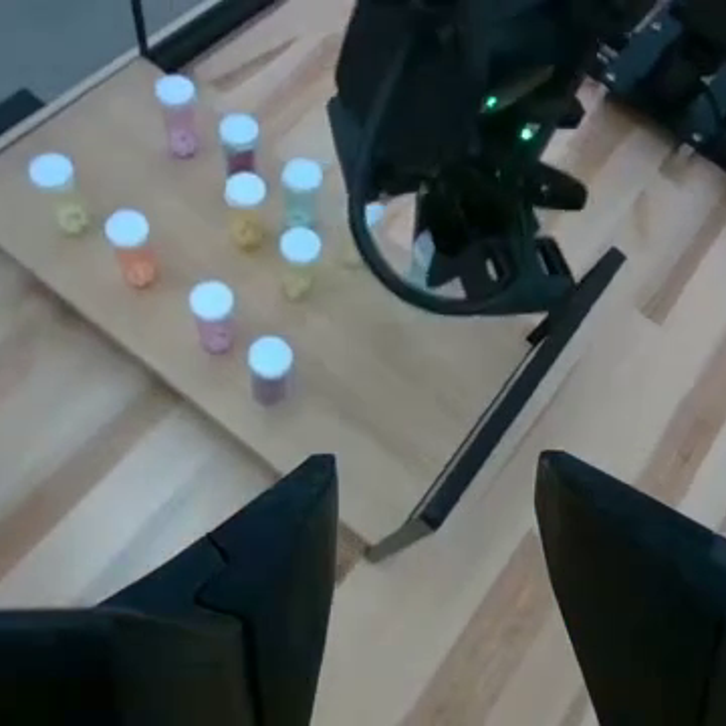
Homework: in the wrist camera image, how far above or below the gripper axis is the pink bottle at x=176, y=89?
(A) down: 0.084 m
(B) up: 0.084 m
B
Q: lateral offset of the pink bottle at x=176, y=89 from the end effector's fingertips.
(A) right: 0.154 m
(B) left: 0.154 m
B
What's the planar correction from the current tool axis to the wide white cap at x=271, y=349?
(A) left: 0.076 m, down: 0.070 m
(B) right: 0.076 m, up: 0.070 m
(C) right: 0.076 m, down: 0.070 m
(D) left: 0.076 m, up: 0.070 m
A
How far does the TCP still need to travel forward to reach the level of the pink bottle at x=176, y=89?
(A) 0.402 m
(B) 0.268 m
A
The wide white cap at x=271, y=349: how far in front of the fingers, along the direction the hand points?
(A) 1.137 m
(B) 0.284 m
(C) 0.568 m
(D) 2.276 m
B
